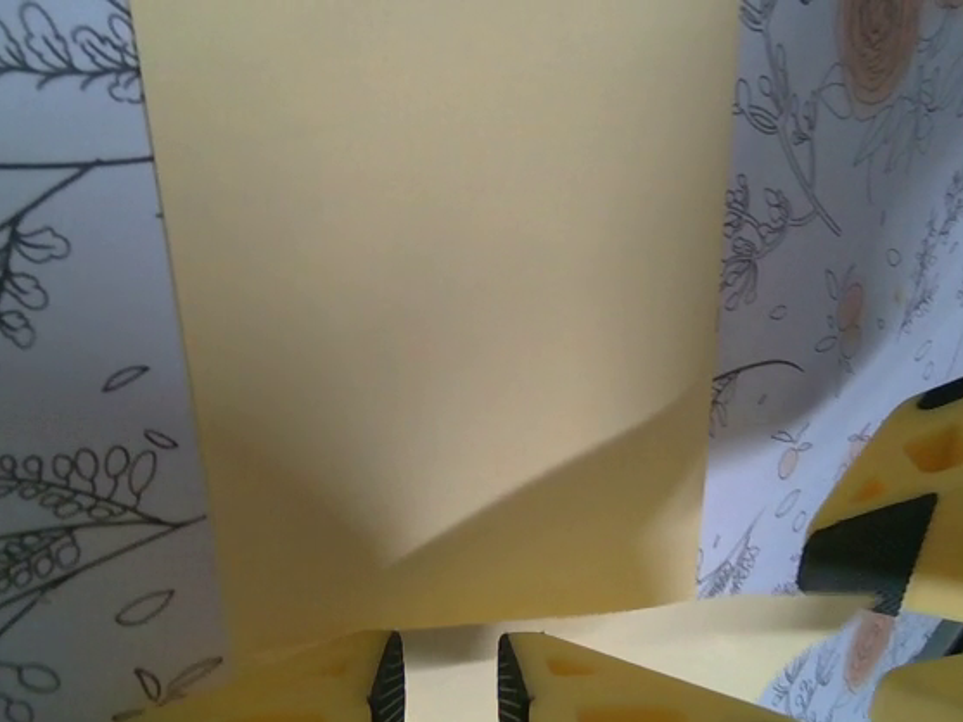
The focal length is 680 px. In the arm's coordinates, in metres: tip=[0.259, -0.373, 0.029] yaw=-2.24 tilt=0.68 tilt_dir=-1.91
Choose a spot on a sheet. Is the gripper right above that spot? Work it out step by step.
Sheet: at (450, 294)
Where the gripper would land: (403, 625)
Offset right in the picture: about 0.008 m
Offset up in the picture: about 0.050 m
Picture right, in the arm's axes = (cos(yaw), sin(yaw)) = (cos(-2.24), sin(-2.24)) = (-0.620, -0.784)
Picture up, in the arm's axes = (-sin(yaw), cos(yaw)) = (0.784, -0.620)
Move = offset right * picture right + offset up * picture up = 0.008 * (-0.620, -0.784) + 0.050 * (0.784, -0.620) = (0.034, -0.037) m
Target = tip + move = (0.259, -0.373) + (0.034, -0.037) = (0.293, -0.410) m
Distance to move = sqrt(0.034^2 + (-0.037)^2) = 0.050 m
Lined up (within 0.02 m)? 0.050 >= 0.02, so no
